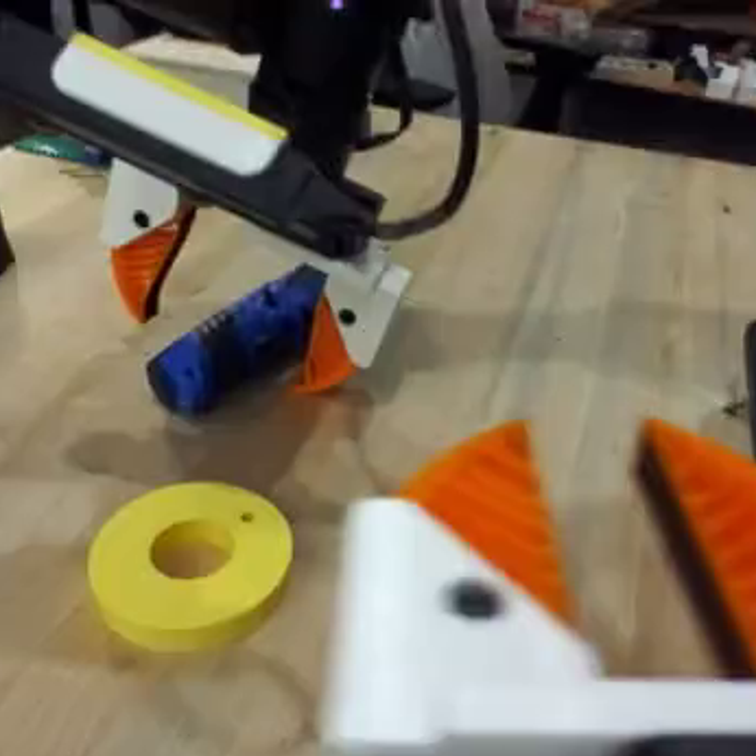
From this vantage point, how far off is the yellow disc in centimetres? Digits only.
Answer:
37
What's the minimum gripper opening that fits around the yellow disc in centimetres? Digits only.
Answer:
9
